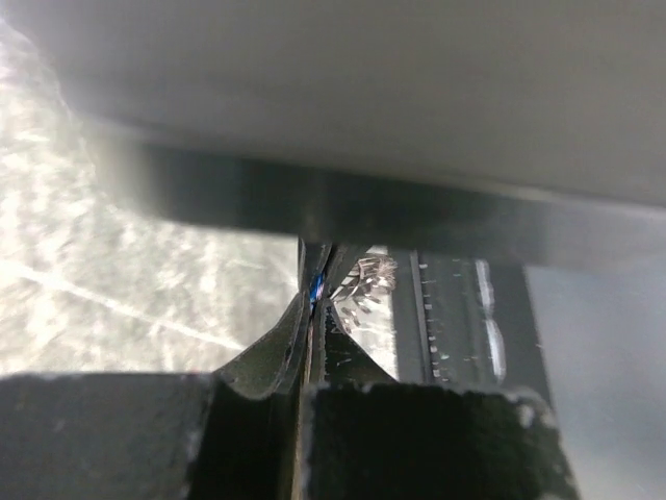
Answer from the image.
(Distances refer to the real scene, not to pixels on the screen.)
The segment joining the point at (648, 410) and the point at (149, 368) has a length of 19.4 in.
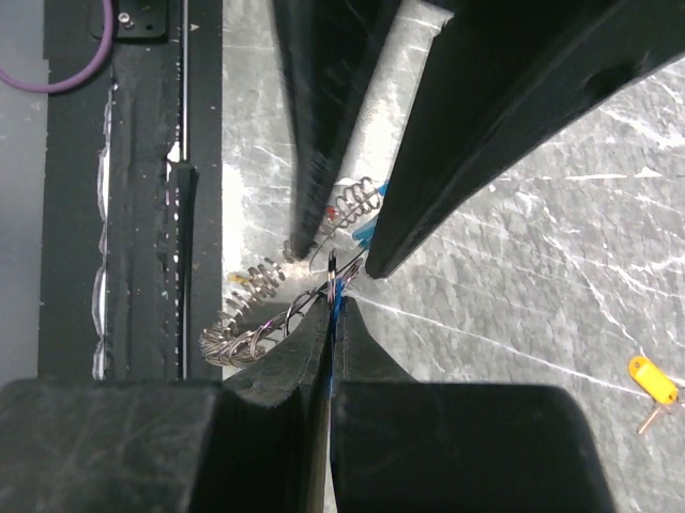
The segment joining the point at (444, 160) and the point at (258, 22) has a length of 15.6 in.
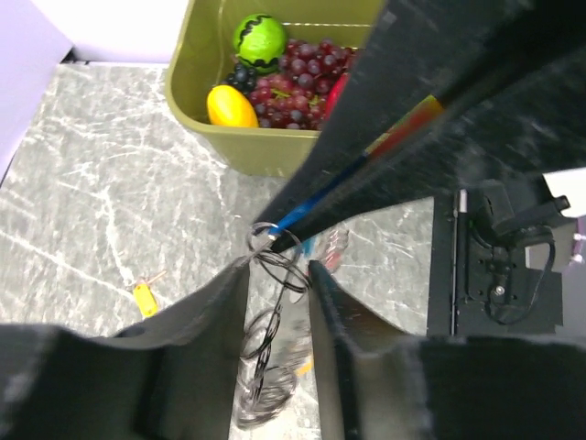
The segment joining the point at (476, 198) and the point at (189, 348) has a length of 20.1 in.
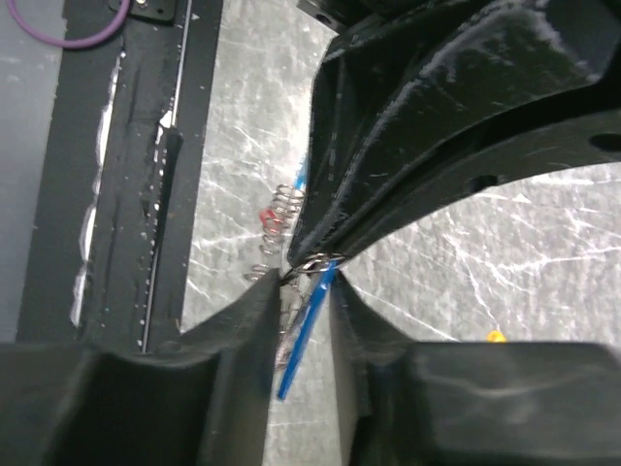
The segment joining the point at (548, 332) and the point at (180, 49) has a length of 22.8 in.
